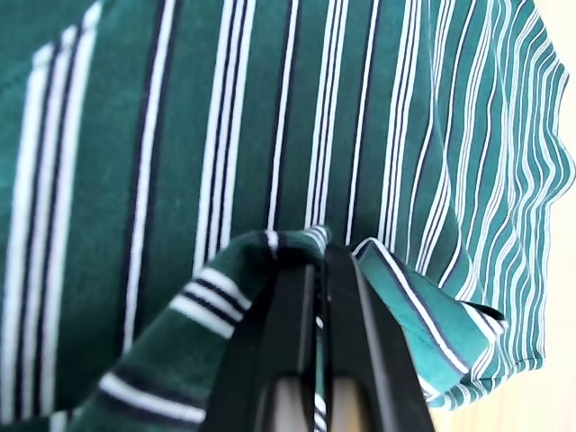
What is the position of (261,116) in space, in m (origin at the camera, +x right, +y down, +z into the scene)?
(-0.012, -0.043, 0.102)

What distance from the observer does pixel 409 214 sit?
14.7cm

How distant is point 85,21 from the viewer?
7.7cm

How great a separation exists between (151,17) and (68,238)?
2.86 inches

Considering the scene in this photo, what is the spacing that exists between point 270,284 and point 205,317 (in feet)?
0.077

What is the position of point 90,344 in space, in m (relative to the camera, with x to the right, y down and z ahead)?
(-0.061, 0.034, 0.082)

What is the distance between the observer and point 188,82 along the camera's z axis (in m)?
0.090

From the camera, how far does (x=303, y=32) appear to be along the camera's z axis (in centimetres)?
10.9

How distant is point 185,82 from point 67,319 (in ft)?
0.269

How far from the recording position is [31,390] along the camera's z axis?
0.255 feet

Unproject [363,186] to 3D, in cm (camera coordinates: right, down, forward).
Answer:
(3.3, -2.1, 12.9)

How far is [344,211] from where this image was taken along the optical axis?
12.4 centimetres

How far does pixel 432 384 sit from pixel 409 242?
6.8 centimetres

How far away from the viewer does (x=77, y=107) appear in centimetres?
8.0

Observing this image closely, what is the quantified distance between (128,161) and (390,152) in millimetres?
113

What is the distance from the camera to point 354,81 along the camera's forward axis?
0.124 meters

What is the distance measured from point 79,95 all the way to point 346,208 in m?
0.102

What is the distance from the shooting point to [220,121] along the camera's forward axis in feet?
0.311
